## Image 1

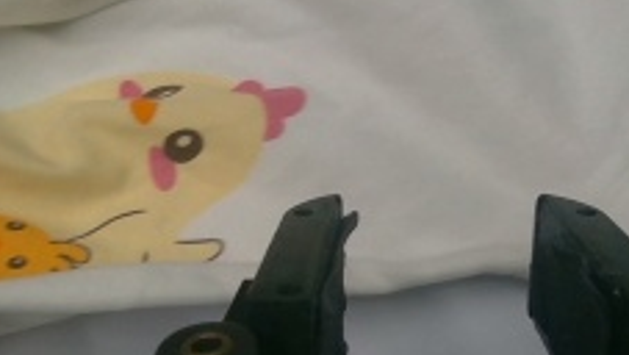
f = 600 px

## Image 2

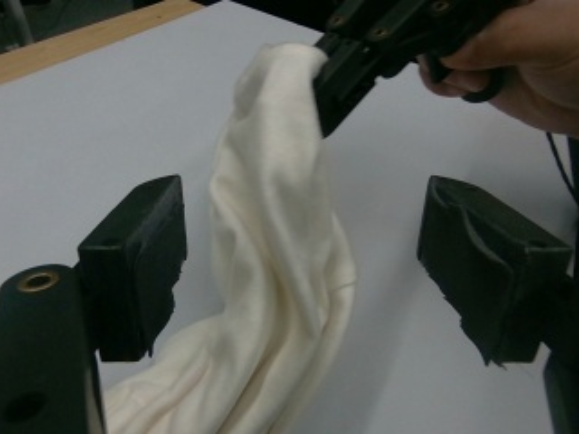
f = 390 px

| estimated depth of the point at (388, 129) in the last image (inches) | 15.2 |
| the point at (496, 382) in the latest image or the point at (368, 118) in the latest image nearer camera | point at (496, 382) in the latest image |
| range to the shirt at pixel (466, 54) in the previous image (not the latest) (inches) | 7.9 |
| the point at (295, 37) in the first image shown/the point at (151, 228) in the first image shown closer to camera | point at (151, 228) in the first image shown |
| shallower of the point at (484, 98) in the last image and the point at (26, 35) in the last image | point at (484, 98) in the last image |
